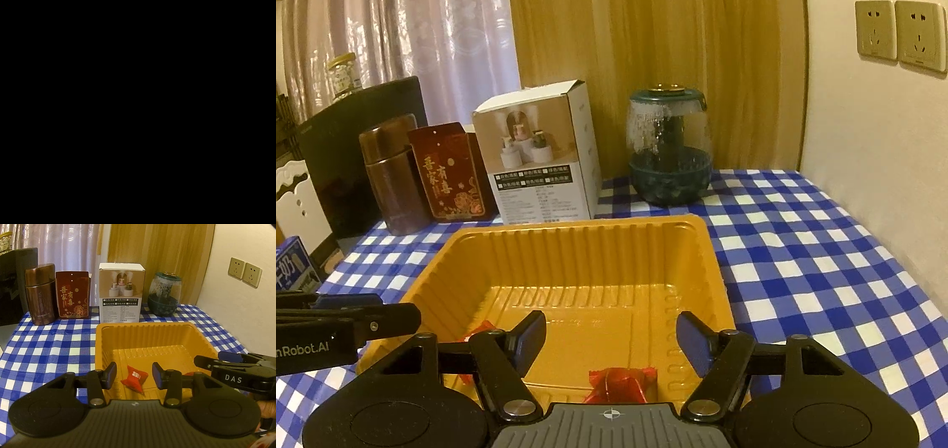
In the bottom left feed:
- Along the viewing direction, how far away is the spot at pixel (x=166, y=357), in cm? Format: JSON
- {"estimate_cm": 34}
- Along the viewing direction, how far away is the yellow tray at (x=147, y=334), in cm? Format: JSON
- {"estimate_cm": 34}
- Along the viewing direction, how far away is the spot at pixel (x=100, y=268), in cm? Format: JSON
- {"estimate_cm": 31}
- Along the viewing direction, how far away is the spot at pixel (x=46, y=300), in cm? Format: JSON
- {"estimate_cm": 32}
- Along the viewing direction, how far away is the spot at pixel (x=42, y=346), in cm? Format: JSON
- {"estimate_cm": 28}
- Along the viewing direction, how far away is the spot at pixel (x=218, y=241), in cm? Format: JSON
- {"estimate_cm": 43}
